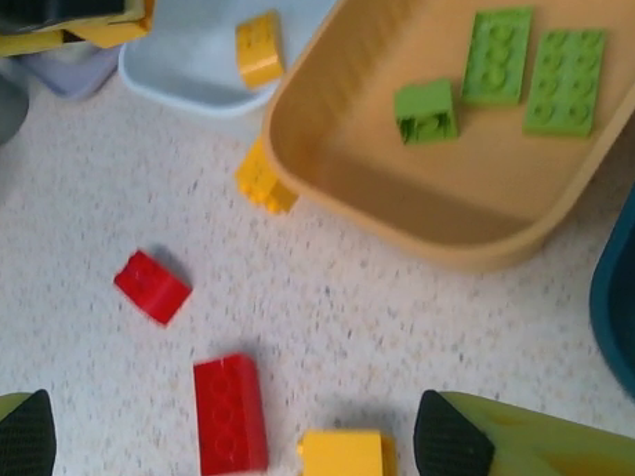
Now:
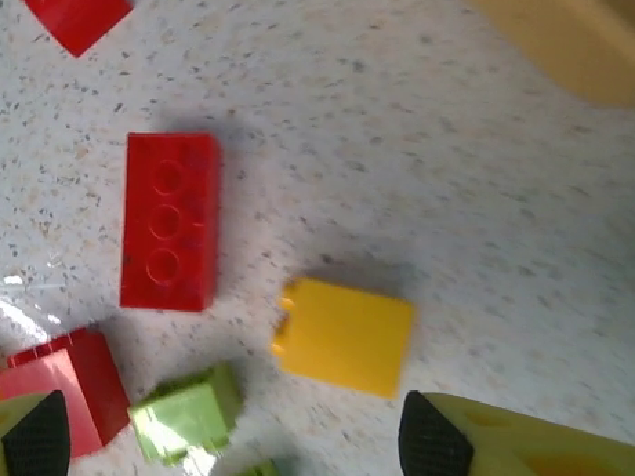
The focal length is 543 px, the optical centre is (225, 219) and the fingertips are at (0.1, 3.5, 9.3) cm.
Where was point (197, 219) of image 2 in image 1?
[241, 407]
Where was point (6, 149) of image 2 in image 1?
[129, 394]
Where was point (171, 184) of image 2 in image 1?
[223, 389]
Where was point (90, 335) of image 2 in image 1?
out of view
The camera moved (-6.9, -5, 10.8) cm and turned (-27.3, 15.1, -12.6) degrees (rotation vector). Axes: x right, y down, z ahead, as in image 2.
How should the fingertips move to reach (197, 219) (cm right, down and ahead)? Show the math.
In image 1: (241, 407)
Lens distortion: small
Corrected for the turn = (241, 407) rotated by (27.3, -15.1, 12.6) degrees = (84, 126)
Shift in x = 84 - 197 = -113 px
Pixels from centre = 84 - 225 = -141 px
Depth = (focal length * move right - pixels from centre * move ahead) / shift = (543 * (-6.9) - (-141) * 10.8) / (-113) = (-3746.7 - (-1522.8)) / (-113) = -2223.9 / (-113) = 19.7 cm
Right of the camera = (x - centre x) * depth / focal length = (197 - 225) * 19.7 / 543 = -1.0 cm
Down from the camera = (y - centre y) * depth / focal length = (219 - 219) * 19.7 / 543 = 0.0 cm
Offset = (right, down, depth) - fingertips = (-1.0, 0.0, 19.7) - (0.1, 3.5, 9.3) = (-1.1, -3.5, 10.4) cm
Between the fingers? no
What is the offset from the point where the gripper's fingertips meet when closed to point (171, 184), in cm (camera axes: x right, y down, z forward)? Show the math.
In image 1: (223, 389)
Lens distortion: small
Corrected for the turn = (223, 389) rotated by (27.3, -15.1, 12.6) degrees = (68, 105)
Shift in x = 68 - 171 = -103 px
Pixels from centre = 68 - 225 = -157 px
Depth = (focal length * move right - pixels from centre * move ahead) / shift = (543 * (-6.9) - (-157) * 10.8) / (-103) = (-3746.7 - (-1695.6)) / (-103) = -2051.1 / (-103) = 19.9 cm
Right of the camera = (x - centre x) * depth / focal length = (171 - 225) * 19.9 / 543 = -2.0 cm
Down from the camera = (y - centre y) * depth / focal length = (184 - 219) * 19.9 / 543 = -1.3 cm
Offset = (right, down, depth) - fingertips = (-2.0, -1.3, 19.9) - (0.1, 3.5, 9.3) = (-2.1, -4.8, 10.6) cm
Between the fingers? no
